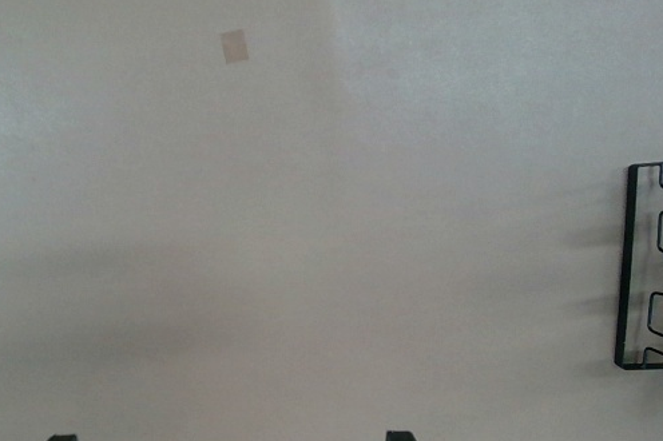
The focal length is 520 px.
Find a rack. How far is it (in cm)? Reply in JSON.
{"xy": [654, 330], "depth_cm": 56.8}
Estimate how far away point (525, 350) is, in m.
0.576
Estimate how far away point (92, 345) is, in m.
0.583
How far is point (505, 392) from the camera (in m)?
0.586
